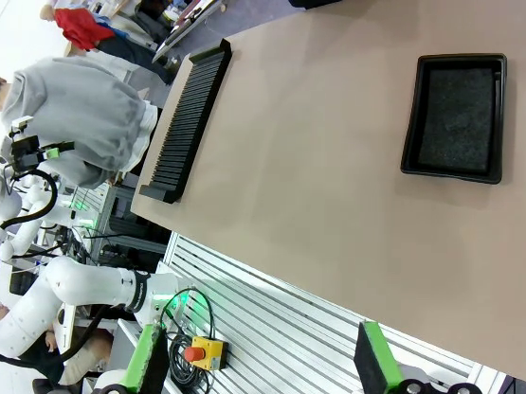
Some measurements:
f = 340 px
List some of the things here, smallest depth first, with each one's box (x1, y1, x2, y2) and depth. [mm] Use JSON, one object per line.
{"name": "black plastic tray", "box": [401, 54, 507, 184], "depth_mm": 382}
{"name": "black slotted rack", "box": [139, 40, 232, 204], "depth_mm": 895}

